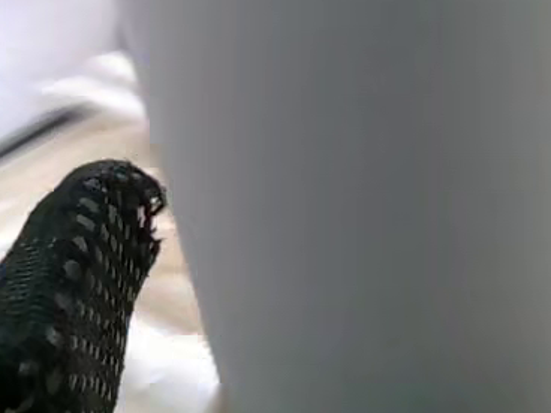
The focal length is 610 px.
What's the camera depth reading for the spot at 238,86, in cm? Digits only.
Answer:
4
What depth does the camera see the spot at 135,262 at, in cm? Digits only.
Answer:
8
how far away is the spot at 238,86 from the spot at 0,383
I need it in cm. Digits only.
Answer:
4
